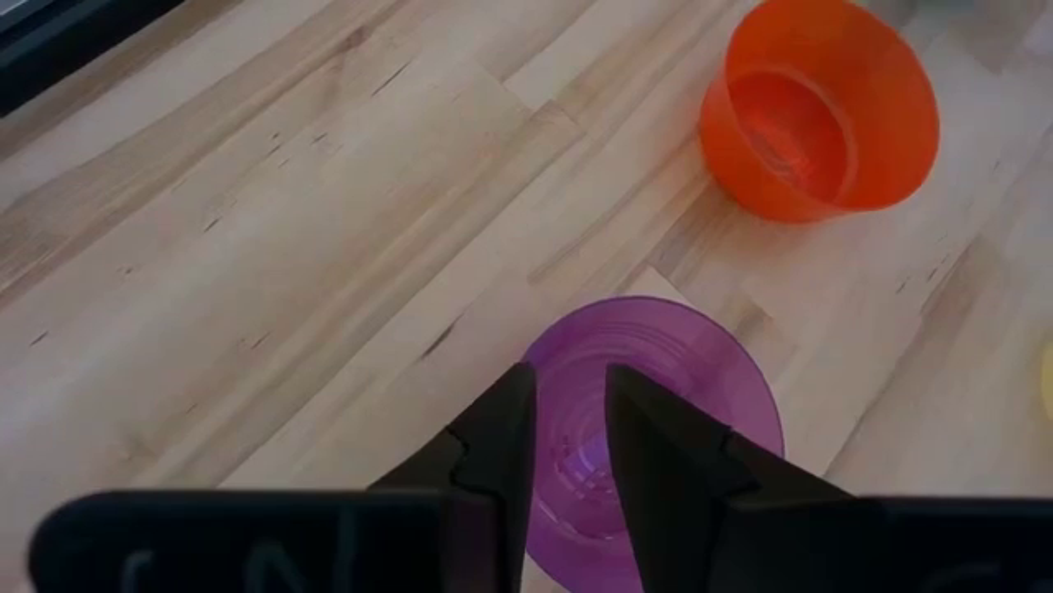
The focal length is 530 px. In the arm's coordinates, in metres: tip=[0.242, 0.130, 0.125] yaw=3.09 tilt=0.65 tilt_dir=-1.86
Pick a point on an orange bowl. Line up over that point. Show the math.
Orange bowl: pixel (820, 117)
Spot straight below the gripper: (502, 428)
Error right in the image ≈ 0.181 m
Error up in the image ≈ 0.174 m
Image right, in the arm's axes = (cos(yaw), sin(yaw)) = (cos(3.09), sin(3.09)) = (-0.999, 0.052)
Image up, in the arm's axes = (-sin(yaw), cos(yaw)) = (-0.052, -0.999)
Move = error right · image right + error up · image up = 0.181 · (-0.999, 0.052) + 0.174 · (-0.052, -0.999) = (-0.190, -0.164) m
Goal = tip + move = (0.242, 0.130) + (-0.190, -0.164) = (0.052, -0.034) m
Distance to move = √((-0.190)² + (-0.164)²) = 0.251 m
Lined up already (within 0.02 m)? 0.251 ≥ 0.02, so no
